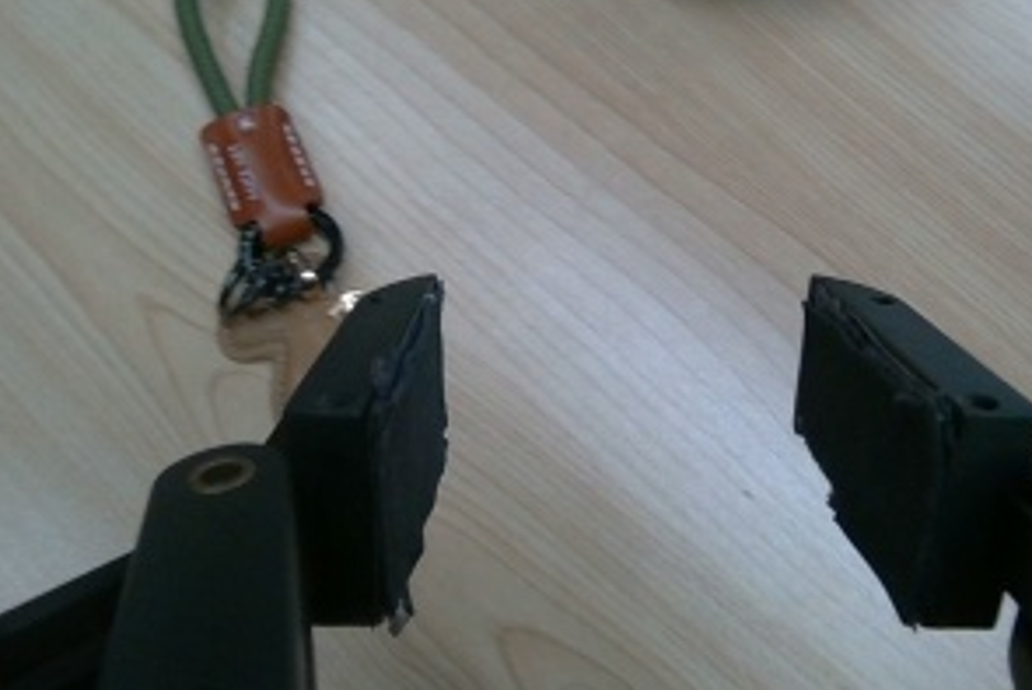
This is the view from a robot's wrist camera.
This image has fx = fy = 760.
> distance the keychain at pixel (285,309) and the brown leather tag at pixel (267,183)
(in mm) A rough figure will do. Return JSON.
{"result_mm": 35}
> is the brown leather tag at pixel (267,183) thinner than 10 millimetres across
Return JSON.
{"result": false}
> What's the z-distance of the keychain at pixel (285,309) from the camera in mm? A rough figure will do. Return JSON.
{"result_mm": 202}
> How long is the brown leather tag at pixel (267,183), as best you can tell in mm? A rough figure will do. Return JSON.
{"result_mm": 40}
